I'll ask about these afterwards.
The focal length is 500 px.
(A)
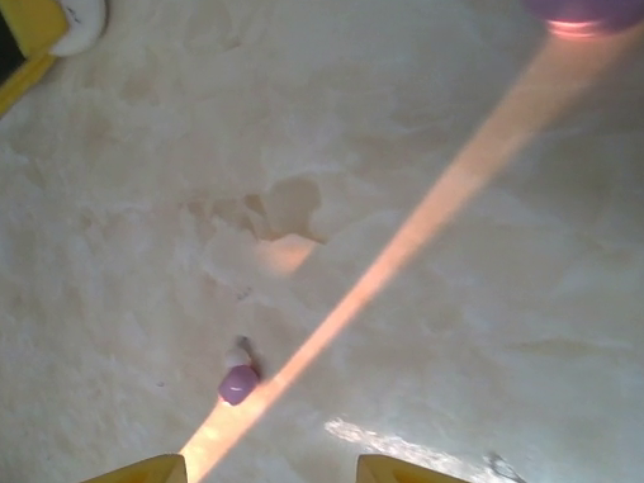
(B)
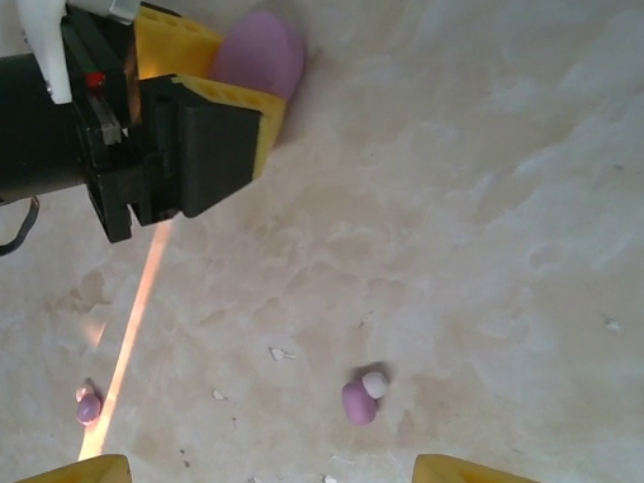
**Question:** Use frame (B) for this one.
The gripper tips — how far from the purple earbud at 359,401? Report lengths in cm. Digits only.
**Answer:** 15.0

